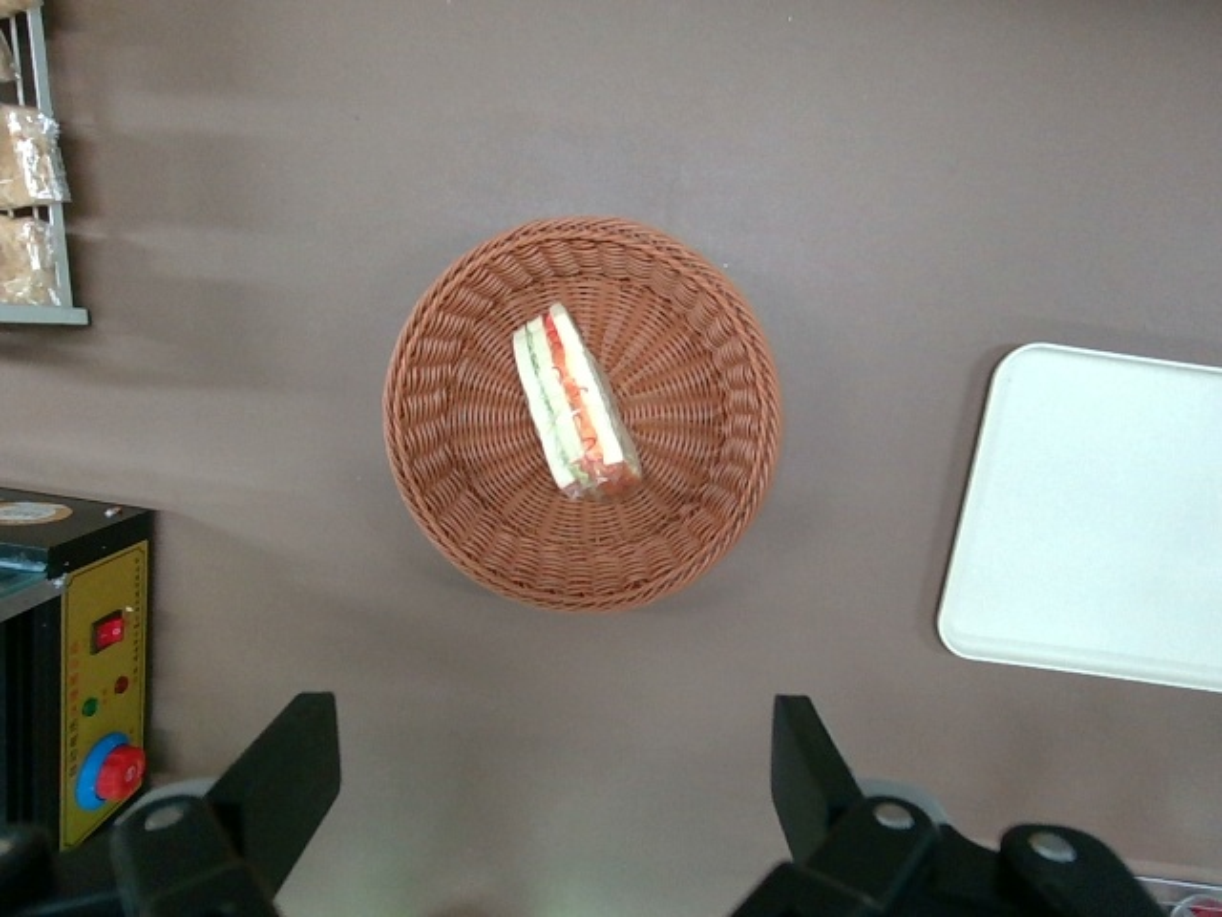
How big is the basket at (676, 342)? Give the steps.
Actual size ≈ 29.3 cm
Opposite edges: (384, 414), (779, 414)
Size in pixels = 779 - 384 = 395 px
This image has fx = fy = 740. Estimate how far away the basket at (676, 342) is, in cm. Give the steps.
Distance from the camera = focal length · actual size / size in pixels = 740 · 29.3 / 395 = 54.9 cm
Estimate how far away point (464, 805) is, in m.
0.668
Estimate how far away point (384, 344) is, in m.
0.597
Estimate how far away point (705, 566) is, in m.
0.568
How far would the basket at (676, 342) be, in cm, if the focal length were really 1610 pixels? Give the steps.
Distance from the camera = focal length · actual size / size in pixels = 1610 · 29.3 / 395 = 119.4 cm
